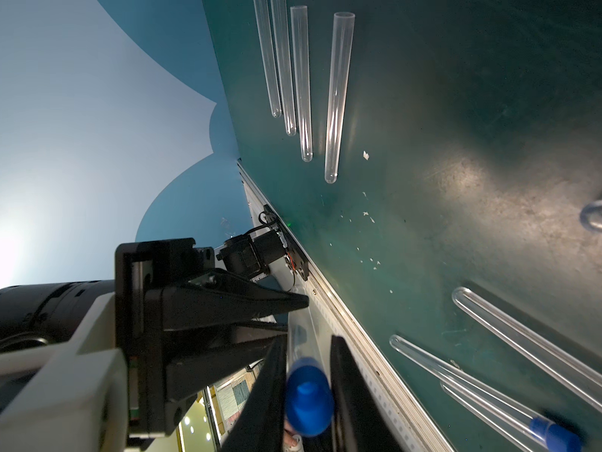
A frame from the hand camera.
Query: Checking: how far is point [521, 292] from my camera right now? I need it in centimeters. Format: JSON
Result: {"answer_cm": 15.0}
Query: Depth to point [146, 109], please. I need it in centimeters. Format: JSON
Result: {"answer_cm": 56.8}
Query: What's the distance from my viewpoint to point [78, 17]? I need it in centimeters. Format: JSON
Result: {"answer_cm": 43.8}
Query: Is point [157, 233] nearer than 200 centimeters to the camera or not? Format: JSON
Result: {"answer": true}
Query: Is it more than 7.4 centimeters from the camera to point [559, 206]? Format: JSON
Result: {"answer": true}
